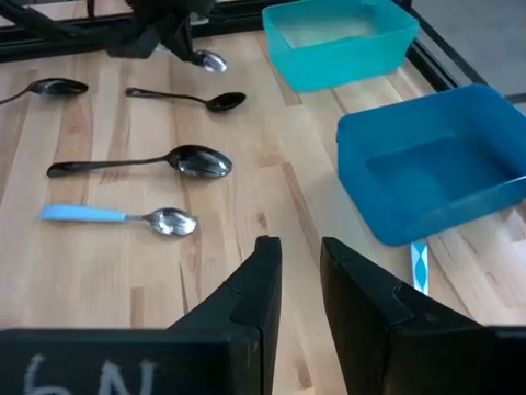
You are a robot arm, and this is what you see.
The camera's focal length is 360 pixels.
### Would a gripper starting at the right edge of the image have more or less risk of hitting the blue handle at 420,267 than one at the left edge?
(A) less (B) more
(B)

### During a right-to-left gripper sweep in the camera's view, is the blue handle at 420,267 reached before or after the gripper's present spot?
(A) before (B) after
(A)

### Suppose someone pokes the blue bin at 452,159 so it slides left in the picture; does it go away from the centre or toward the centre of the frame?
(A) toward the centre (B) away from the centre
(A)

